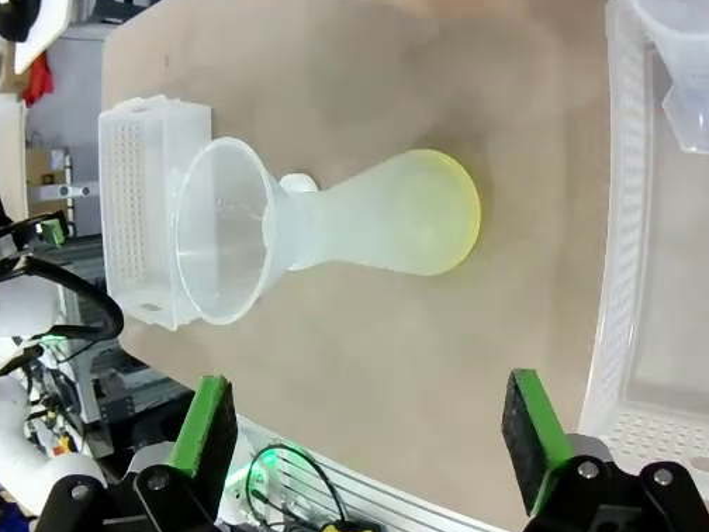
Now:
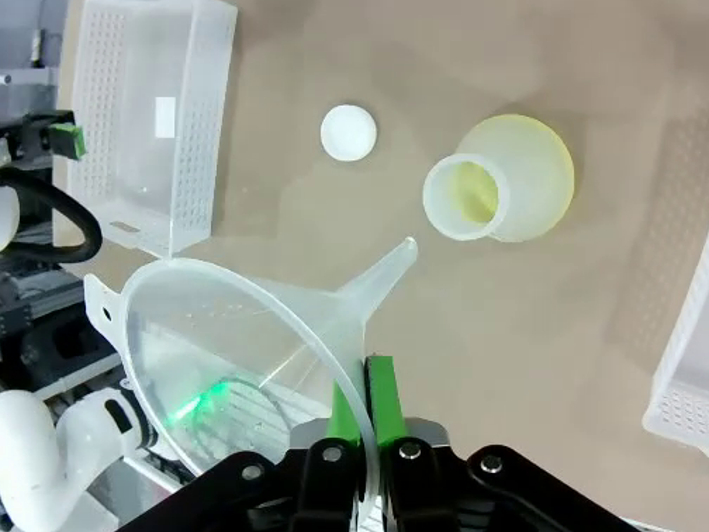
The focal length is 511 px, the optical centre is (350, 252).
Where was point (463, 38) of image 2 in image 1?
[368, 90]
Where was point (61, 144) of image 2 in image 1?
[48, 235]
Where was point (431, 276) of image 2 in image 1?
[382, 319]
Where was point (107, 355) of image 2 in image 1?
hidden
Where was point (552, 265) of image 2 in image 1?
[483, 290]
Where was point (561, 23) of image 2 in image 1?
[445, 49]
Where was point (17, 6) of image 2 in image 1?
hidden
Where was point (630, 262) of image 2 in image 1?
[560, 273]
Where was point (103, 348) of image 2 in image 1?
hidden
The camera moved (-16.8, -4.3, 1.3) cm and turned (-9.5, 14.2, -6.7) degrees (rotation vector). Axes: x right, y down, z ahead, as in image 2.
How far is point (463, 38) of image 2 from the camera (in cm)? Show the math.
In image 1: (368, 90)
Lens distortion: too large to triangulate
Depth by eye ≈ 40.7 cm
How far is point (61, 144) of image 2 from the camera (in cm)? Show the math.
In image 1: (48, 235)
Lens distortion: too large to triangulate
Depth by eye ≈ 33.0 cm
